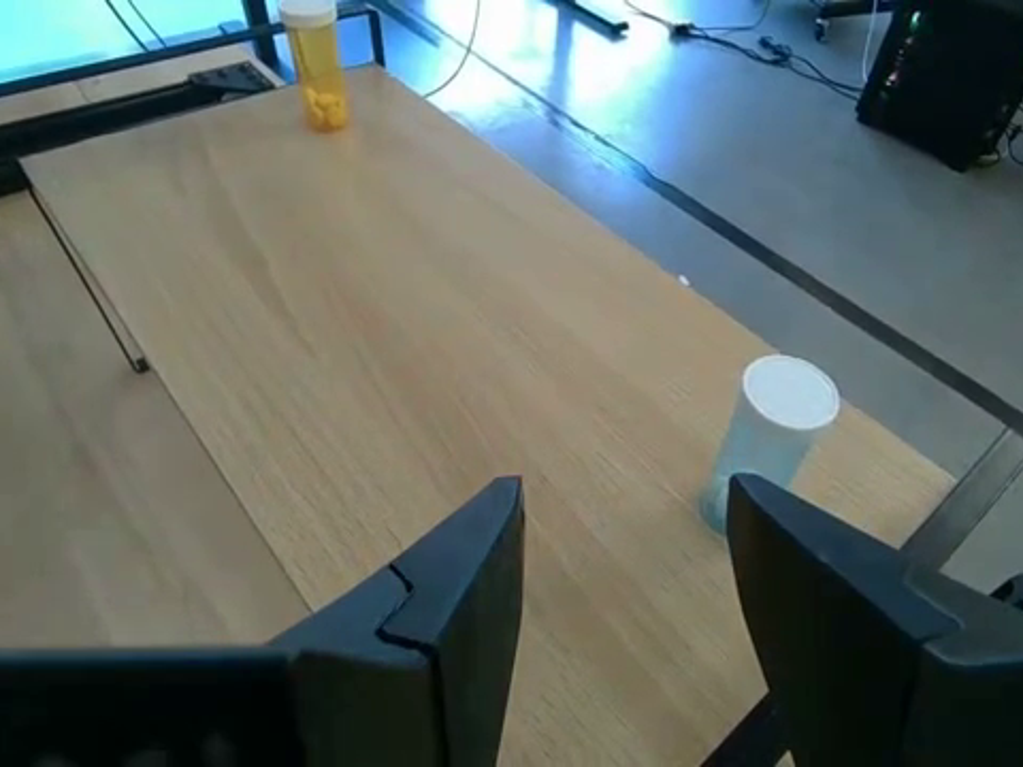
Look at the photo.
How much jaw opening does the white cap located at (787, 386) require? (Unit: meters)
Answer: roughly 0.025 m
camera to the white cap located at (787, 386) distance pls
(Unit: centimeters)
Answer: 18.4 cm.
